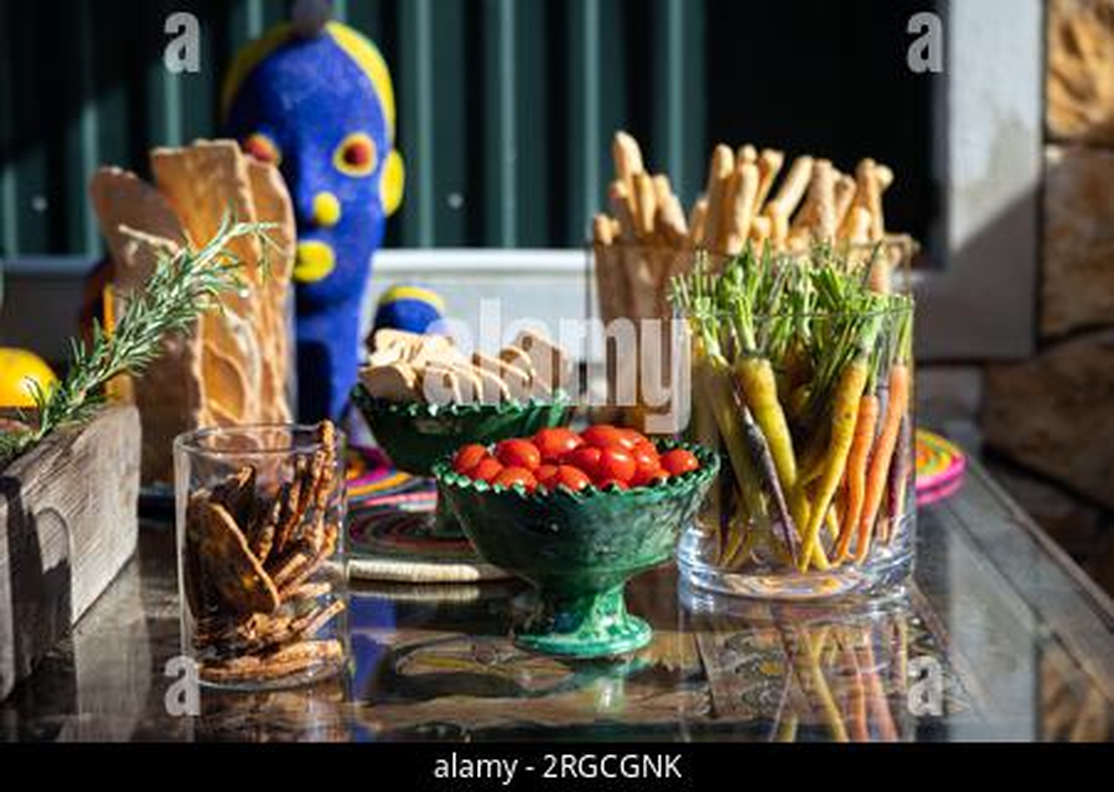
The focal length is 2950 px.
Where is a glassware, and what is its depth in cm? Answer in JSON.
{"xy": [803, 436], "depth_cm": 172.1}
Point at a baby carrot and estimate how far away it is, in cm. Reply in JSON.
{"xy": [840, 434], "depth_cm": 171.0}
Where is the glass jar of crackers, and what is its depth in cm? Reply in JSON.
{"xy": [261, 555], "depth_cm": 160.1}
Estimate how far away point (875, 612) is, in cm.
173.0
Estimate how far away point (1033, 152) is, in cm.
253.1
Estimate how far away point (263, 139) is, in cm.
208.0
